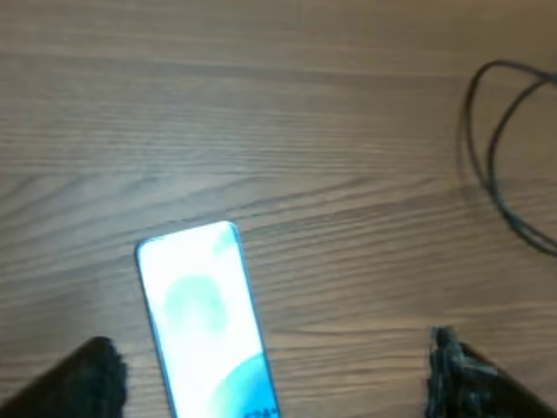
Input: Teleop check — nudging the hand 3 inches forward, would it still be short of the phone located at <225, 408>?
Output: yes
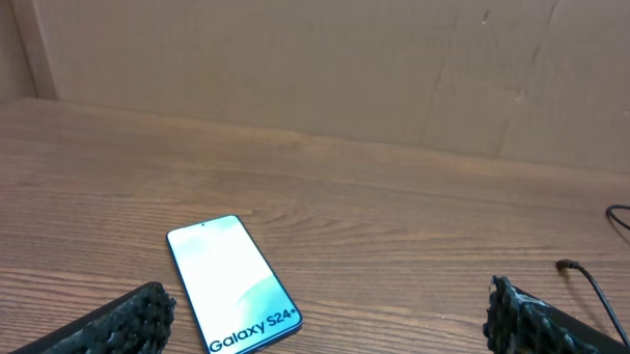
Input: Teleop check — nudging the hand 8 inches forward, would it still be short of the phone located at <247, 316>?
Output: no
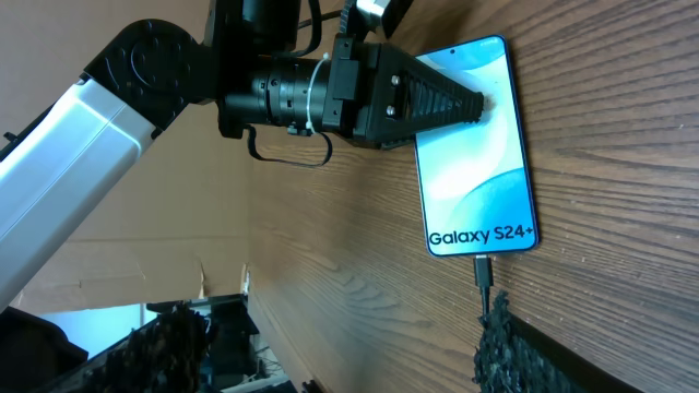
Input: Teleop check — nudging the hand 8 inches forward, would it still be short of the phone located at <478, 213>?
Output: no
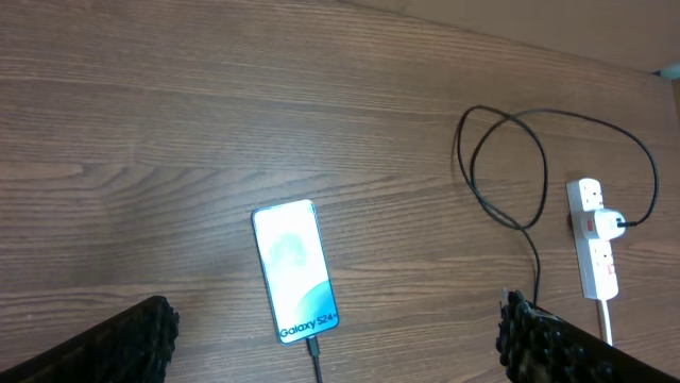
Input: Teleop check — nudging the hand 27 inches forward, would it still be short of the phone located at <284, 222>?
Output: no
